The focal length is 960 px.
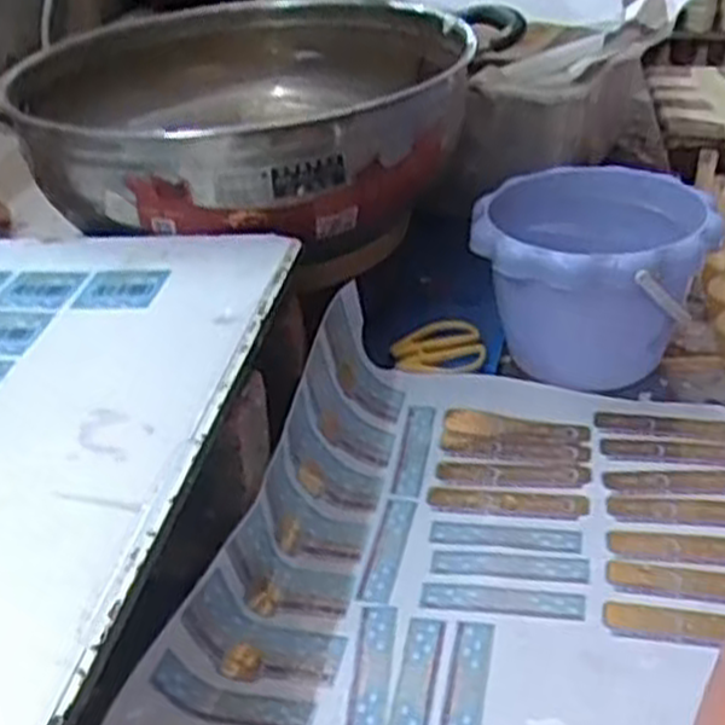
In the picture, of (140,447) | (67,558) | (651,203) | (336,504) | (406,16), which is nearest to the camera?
(67,558)

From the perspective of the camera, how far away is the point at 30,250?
0.596 metres

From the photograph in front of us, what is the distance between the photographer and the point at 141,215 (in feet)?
1.913

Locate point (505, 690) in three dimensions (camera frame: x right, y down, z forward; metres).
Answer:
(0.067, 0.153, 0.443)

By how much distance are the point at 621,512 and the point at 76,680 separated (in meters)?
0.337

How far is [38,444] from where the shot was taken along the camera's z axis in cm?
42.2

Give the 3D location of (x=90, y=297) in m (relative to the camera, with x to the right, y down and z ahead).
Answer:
(-0.151, -0.036, 0.534)

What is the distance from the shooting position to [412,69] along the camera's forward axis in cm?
73.1

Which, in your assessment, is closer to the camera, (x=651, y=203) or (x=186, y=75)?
(x=651, y=203)

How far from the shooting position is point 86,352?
0.485m

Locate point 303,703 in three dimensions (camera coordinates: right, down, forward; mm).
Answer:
(-28, 161, 446)

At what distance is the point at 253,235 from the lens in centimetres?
56.8

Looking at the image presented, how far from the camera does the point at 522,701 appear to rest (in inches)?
17.20

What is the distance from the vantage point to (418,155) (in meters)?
0.628

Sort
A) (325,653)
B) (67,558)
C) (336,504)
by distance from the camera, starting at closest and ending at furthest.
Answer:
(67,558) < (325,653) < (336,504)

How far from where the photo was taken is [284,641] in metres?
0.481

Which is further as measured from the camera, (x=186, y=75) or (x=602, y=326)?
(x=186, y=75)

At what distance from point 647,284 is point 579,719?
0.835 feet

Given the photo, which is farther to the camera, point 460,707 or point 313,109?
point 313,109

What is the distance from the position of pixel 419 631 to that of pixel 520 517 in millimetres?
104

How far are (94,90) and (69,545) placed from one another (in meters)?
0.501

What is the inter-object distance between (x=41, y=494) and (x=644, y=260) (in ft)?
1.174

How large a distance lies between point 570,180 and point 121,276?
33.1 cm
